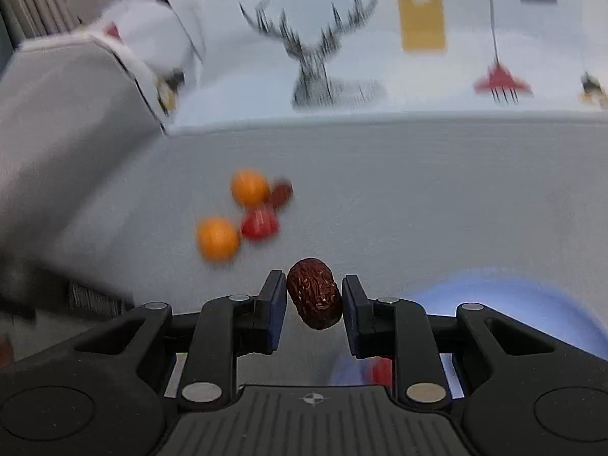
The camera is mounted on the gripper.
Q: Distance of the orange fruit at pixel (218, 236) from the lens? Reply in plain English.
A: The camera is separated from the orange fruit at pixel (218, 236) by 12.1 inches.
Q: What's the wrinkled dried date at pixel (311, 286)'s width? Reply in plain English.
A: The wrinkled dried date at pixel (311, 286) measures 0.6 inches across.
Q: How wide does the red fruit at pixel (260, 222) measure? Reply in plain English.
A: The real-world width of the red fruit at pixel (260, 222) is close to 1.3 inches.
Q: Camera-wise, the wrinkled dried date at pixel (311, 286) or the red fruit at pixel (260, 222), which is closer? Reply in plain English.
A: Of the two, the wrinkled dried date at pixel (311, 286) and the red fruit at pixel (260, 222), the one nearest the camera is the wrinkled dried date.
